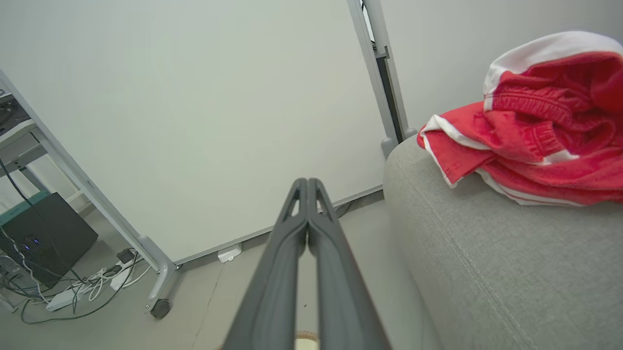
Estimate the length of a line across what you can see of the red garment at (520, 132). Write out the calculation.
Real size ≈ 15.9 cm
Edges: (520, 46), (520, 203)
Size in pixels = 203 - 46 = 157 px
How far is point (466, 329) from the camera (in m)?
0.23
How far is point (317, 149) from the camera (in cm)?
78.2
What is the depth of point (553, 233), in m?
0.20
